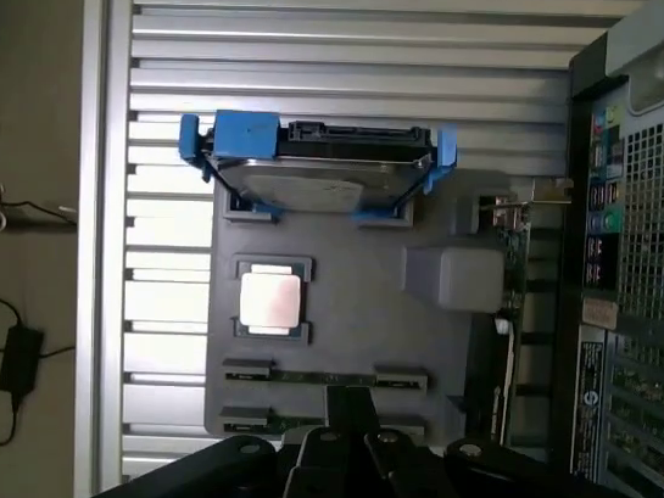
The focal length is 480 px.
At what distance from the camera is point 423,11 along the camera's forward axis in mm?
368

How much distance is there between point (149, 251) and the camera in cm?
35.9

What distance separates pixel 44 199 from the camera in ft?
4.022

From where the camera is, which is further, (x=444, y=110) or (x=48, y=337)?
(x=48, y=337)

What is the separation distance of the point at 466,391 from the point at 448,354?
33 millimetres

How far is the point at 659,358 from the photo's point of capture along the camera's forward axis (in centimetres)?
29.2

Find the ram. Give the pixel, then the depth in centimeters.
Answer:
(311,378), 35.1 centimeters

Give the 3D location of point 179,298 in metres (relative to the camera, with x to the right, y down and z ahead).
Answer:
(-0.116, 0.038, 0.359)

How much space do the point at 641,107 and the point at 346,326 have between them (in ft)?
0.758

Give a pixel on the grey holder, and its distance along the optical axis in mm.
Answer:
(372, 320), 353 mm

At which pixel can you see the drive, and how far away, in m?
(311, 169), 0.213 m

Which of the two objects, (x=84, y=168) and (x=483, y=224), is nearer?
(x=483, y=224)

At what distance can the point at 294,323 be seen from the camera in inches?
13.31

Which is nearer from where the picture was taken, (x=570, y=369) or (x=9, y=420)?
(x=570, y=369)

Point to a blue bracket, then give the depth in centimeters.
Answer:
[233,136], 19.9 centimeters

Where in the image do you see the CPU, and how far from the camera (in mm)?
(269,302), 338 mm

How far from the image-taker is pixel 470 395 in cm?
31.6

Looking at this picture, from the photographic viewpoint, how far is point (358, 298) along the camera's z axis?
0.353m

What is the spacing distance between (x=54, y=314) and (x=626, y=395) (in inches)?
50.57

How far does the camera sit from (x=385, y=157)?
0.206m

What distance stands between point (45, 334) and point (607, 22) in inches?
52.45

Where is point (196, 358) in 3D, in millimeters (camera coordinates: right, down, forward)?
(-103, 84, 358)

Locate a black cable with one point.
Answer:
[18,357]
